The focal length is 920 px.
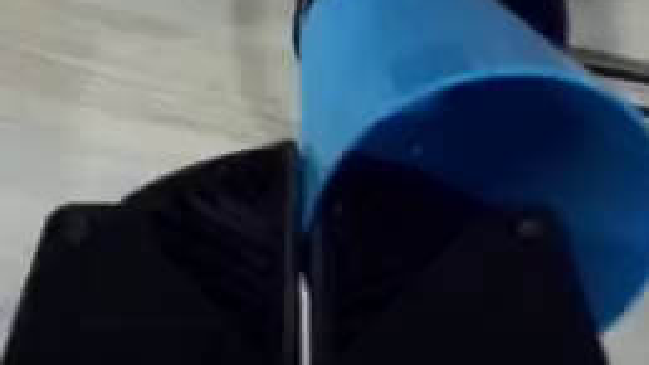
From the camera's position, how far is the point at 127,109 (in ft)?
1.300

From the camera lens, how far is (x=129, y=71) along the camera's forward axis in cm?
39.1

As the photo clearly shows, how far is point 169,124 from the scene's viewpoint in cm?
39.8

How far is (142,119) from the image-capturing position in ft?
1.304

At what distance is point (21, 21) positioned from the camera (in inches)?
15.20

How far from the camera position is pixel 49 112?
0.398 meters

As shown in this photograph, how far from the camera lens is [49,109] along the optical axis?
398mm

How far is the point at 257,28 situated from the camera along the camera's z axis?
38.3 cm

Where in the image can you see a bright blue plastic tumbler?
(486, 114)
